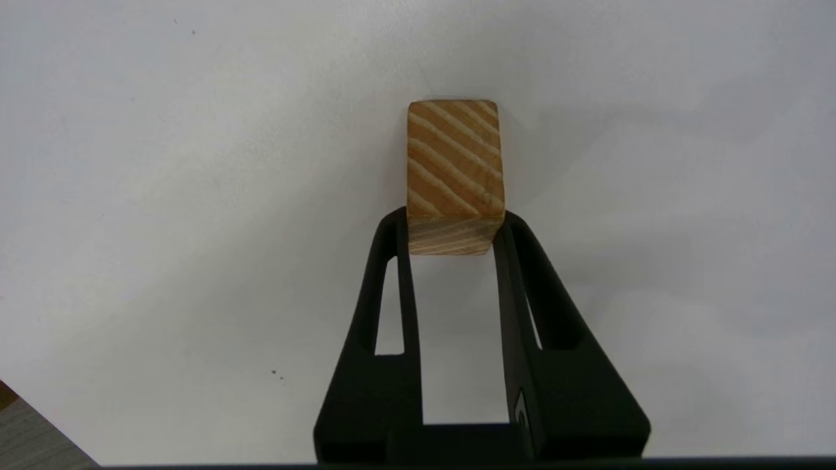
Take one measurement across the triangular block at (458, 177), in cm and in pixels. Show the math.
Actual span ≈ 2.4 cm
Edge pixels: (407, 177), (503, 177)
Apparent span = 503 − 407 = 96 px
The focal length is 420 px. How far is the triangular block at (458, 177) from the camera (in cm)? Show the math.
Depth = focal length × actual span / apparent span = 420 × 2.4 / 96 = 10.5 cm
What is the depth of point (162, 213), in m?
0.15
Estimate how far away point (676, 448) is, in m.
0.16
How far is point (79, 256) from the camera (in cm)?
16.8
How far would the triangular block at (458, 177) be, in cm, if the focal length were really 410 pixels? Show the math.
Depth = focal length × actual span / apparent span = 410 × 2.4 / 96 = 10.2 cm
